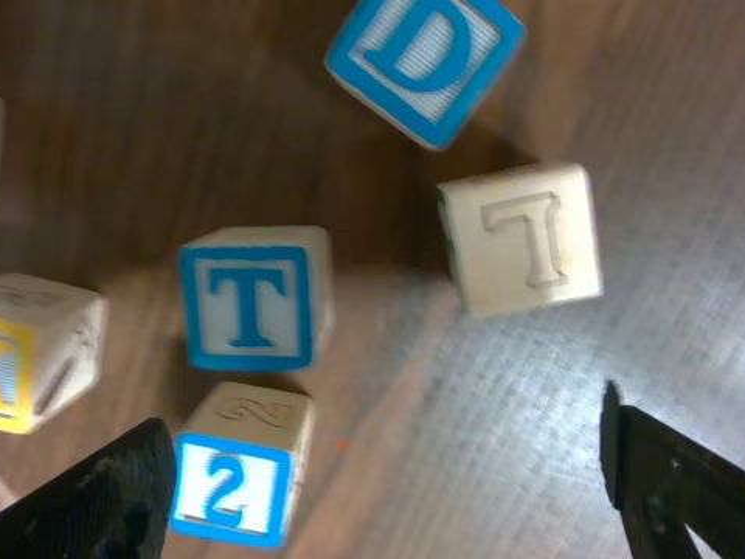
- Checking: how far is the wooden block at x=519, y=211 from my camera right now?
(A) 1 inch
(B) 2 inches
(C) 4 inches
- C
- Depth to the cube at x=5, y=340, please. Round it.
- 5 inches
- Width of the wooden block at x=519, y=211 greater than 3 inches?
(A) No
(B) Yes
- A
